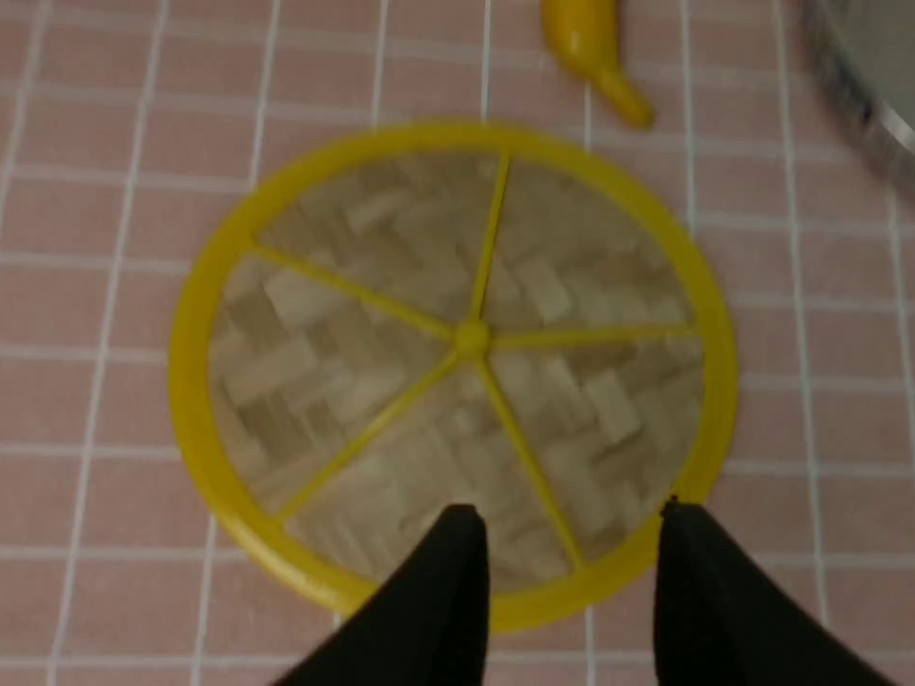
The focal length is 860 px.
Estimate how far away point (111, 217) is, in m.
0.329
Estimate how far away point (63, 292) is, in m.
0.319
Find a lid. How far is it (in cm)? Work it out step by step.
Pixel: (372, 380)
Opposite edges: (171, 339), (735, 407)
Apparent size = sqrt((735 - 171)^2 + (407 - 339)^2) = 568 px
Actual size: about 20.9 cm
Depth = focal length * actual size / apparent size = 860 * 20.9 / 568 = 31.6 cm
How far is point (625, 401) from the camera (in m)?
0.319
